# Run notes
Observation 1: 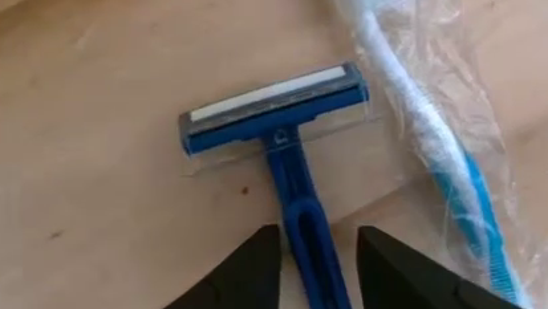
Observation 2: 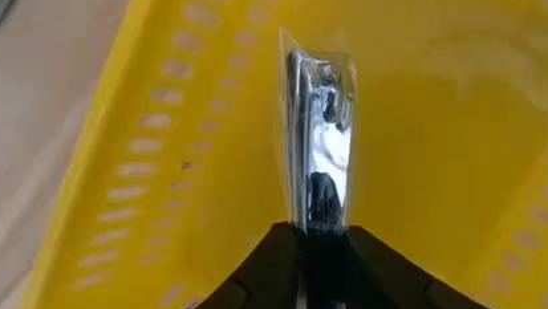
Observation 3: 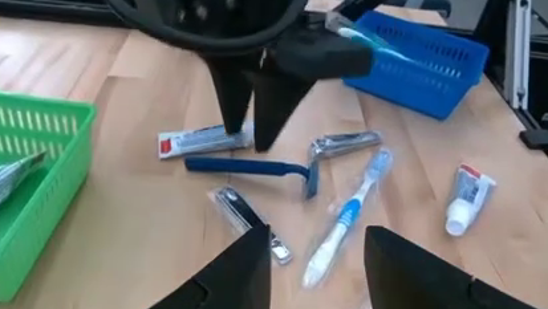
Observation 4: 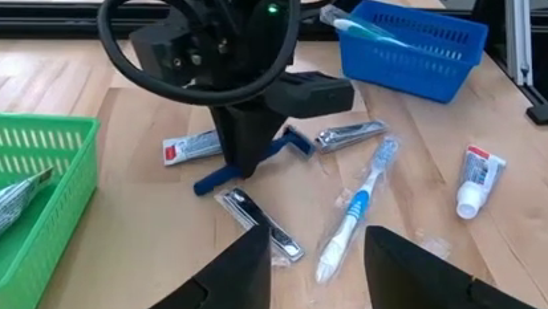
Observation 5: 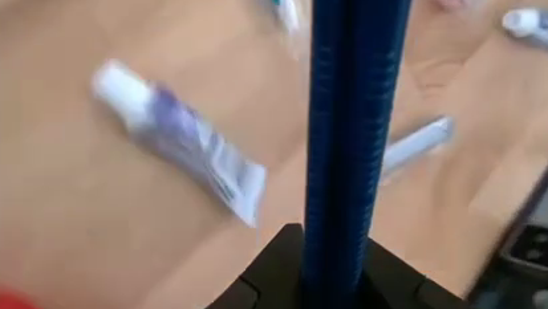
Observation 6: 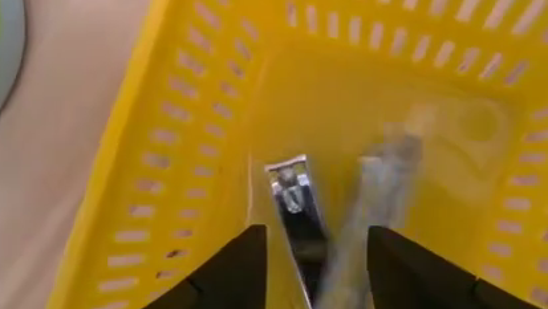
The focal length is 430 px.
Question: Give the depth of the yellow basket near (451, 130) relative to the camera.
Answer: 13.9 centimeters

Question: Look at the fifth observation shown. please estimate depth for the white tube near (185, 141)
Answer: 19.5 centimeters

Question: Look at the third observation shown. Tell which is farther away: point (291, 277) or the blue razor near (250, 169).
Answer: the blue razor near (250, 169)

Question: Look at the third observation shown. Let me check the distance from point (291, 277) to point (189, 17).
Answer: 18.2 centimeters

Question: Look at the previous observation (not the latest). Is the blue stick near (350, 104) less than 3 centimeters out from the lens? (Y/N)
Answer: N

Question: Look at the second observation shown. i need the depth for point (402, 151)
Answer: 13.1 centimeters

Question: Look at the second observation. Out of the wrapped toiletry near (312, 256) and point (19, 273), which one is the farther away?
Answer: point (19, 273)

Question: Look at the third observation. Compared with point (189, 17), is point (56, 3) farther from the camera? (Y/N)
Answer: Y

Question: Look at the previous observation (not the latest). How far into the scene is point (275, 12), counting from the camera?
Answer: 24.4 centimeters

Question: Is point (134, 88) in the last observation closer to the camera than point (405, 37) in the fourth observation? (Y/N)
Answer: Y

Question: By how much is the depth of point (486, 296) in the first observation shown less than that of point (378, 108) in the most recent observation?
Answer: 7.7 centimeters

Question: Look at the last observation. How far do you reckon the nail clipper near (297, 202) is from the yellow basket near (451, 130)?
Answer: 5.5 centimeters

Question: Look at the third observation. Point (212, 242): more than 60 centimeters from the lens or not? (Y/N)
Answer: N

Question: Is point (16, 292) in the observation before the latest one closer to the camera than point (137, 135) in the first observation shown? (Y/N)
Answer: N

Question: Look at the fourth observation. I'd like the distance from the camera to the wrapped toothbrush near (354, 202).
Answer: 34.0 centimeters

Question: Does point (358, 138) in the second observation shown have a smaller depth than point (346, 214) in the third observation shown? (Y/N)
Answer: Y

